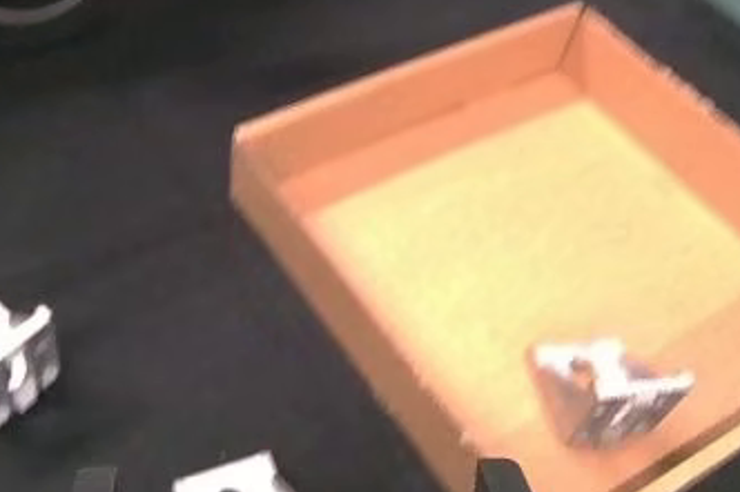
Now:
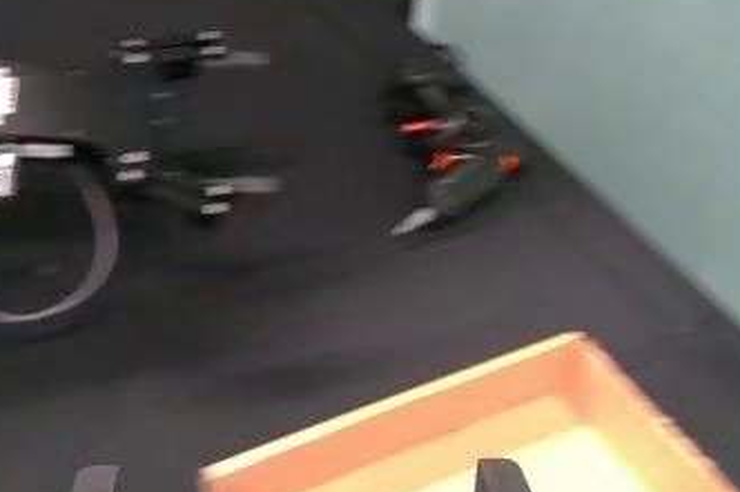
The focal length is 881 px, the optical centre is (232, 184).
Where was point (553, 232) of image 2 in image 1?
out of view
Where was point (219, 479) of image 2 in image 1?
[252, 140]
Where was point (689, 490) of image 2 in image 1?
[690, 136]
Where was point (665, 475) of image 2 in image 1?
[666, 127]
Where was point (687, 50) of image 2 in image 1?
out of view
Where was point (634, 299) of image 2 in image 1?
out of view
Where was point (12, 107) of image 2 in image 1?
out of view
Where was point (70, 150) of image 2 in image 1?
out of view
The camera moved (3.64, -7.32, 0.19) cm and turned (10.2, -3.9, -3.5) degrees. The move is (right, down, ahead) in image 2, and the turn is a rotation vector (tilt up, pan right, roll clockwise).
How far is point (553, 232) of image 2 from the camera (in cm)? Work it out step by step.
In image 1: out of view, so can't triangulate
Depth ≈ 55.1 cm
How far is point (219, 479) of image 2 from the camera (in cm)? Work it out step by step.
In image 1: (252, 140)
Lens distortion: small
Without the rotation = (252, 140) rotated by (-10.2, 3.9, 3.5) degrees = (311, 301)
Disparity in y = 301 − 479 = -178 px
Pixels from centre = 301 − 184 = 117 px
Depth = (focal length × move down − pixels from centre × move ahead) / disparity = (881 × (-7.32) − 117 × 0.19) / (-178) = (-6448.92 − 22.23) / (-178) = -6471.15 / (-178) = 36.4 cm
